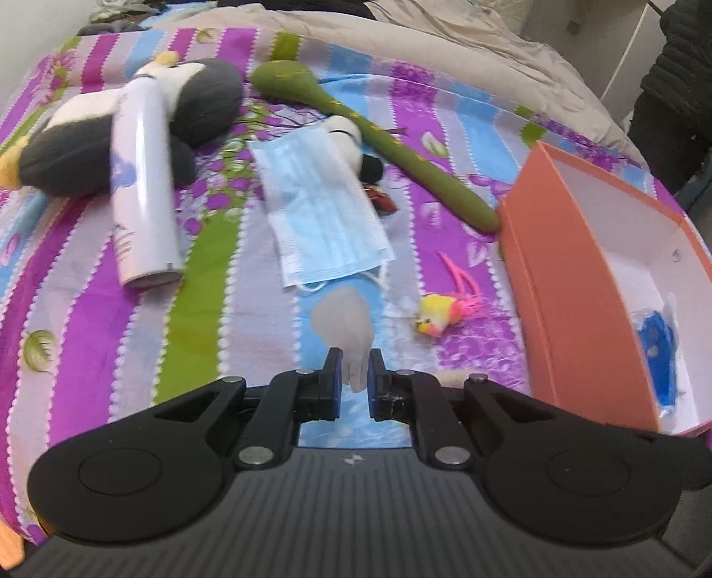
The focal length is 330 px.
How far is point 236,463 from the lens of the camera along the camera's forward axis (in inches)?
2.13

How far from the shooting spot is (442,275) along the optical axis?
328 mm

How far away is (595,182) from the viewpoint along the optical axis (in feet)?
1.05

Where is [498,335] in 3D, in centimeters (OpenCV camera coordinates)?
(13.2, 5.0, 28.4)

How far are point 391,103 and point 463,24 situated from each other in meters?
0.59

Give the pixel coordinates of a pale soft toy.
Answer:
[346,329]

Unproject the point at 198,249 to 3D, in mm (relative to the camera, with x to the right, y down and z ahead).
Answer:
(-152, -30, 297)

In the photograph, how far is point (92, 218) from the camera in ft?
0.93

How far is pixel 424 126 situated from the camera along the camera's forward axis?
0.48 metres

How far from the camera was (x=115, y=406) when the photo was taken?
18.7 cm

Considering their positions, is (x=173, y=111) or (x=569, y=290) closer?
(x=569, y=290)

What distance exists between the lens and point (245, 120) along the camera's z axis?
1.315ft

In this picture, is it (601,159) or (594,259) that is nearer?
(594,259)

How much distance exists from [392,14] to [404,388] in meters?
1.00

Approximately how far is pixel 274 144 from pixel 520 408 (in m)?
0.34

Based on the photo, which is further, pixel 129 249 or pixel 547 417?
pixel 129 249

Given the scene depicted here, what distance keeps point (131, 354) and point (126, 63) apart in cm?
59.0

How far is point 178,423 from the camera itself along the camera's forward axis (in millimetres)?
62
